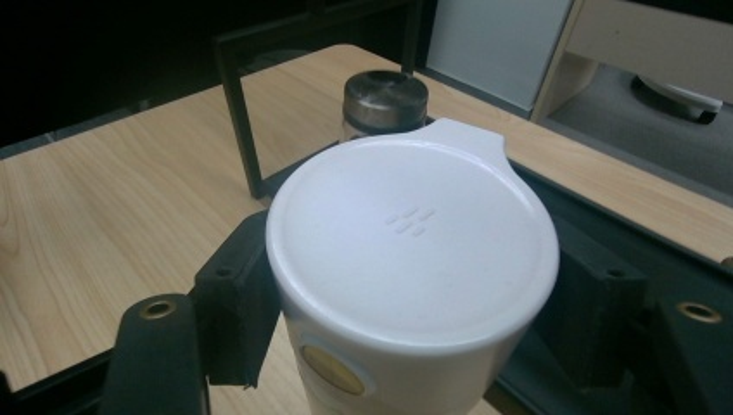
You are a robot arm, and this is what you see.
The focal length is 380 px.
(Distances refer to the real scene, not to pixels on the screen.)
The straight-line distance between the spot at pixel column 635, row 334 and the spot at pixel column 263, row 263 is 7.1 cm.
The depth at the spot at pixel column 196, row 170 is 38.7 cm.
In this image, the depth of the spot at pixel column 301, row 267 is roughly 6.8 cm.
